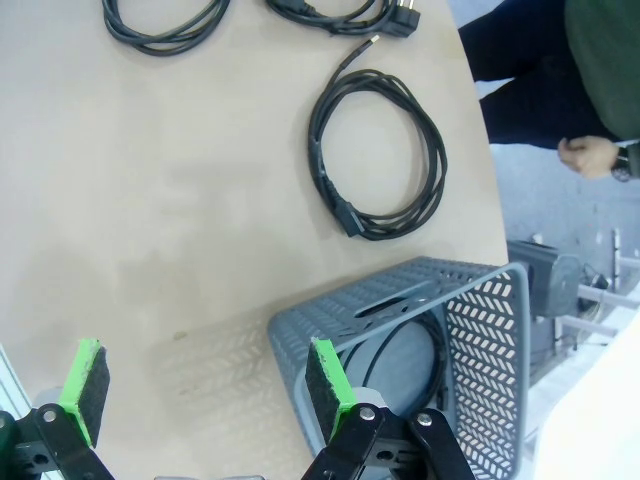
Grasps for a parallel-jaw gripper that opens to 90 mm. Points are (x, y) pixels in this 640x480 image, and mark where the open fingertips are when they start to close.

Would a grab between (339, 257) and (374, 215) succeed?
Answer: No

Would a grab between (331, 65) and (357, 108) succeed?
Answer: Yes

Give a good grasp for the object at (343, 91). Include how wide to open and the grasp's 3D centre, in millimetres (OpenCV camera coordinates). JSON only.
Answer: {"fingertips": [[309, 216], [344, 172]], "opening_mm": 54, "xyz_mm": [7, -50, 339]}

